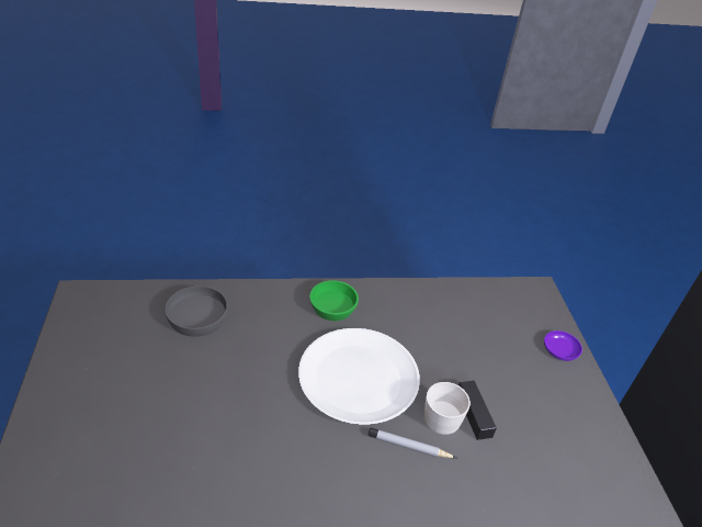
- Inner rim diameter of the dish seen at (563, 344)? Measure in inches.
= 2.1
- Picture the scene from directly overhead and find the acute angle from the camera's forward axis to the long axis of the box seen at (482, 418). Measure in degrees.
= 17
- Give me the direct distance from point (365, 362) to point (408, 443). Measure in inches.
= 5.7
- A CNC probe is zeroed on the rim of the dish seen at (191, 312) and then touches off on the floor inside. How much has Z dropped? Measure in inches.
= 0.7
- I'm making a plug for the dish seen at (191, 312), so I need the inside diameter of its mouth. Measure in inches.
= 3.4
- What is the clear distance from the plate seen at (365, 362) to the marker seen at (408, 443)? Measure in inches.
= 0.2
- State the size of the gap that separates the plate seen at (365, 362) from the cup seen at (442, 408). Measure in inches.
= 0.6
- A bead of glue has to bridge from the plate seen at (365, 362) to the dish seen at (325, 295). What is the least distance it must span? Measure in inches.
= 1.0
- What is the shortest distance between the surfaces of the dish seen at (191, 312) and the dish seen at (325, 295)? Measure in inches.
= 4.9
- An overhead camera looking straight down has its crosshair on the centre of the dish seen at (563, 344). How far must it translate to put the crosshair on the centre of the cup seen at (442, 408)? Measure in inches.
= 9.5
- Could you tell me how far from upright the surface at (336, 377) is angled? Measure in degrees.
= 90
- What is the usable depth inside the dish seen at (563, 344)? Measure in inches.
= 0.4
